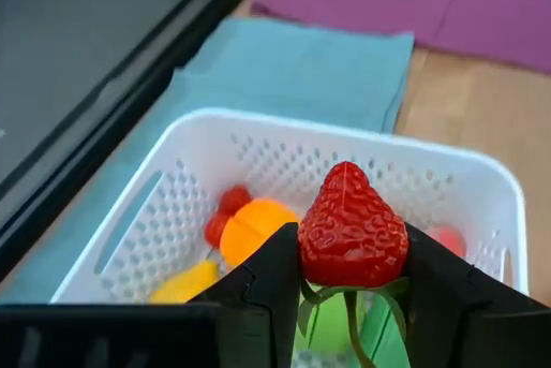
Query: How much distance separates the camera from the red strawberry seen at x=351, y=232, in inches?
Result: 3.3 inches
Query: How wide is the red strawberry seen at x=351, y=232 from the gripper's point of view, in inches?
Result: 1.1 inches
